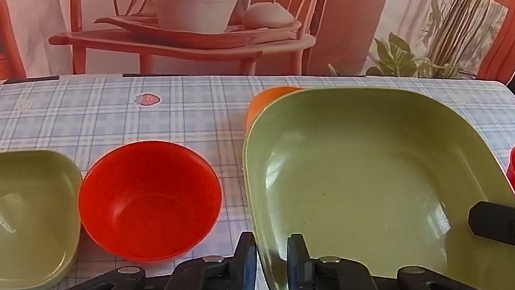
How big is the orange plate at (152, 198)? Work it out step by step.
True span ~ 10.4 cm
Edge pixels: (142, 141), (157, 260)
Apparent span = sqrt((157 - 142)**2 + (260 - 141)**2) = 120 px
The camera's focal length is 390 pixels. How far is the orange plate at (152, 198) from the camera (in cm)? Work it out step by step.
Distance = focal length * true span / apparent span = 390 * 10.4 / 120 = 33.8 cm
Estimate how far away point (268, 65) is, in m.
0.687
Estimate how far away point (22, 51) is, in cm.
55.9
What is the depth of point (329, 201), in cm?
17.7
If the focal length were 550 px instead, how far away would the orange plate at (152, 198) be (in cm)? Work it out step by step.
Distance = focal length * true span / apparent span = 550 * 10.4 / 120 = 47.7 cm
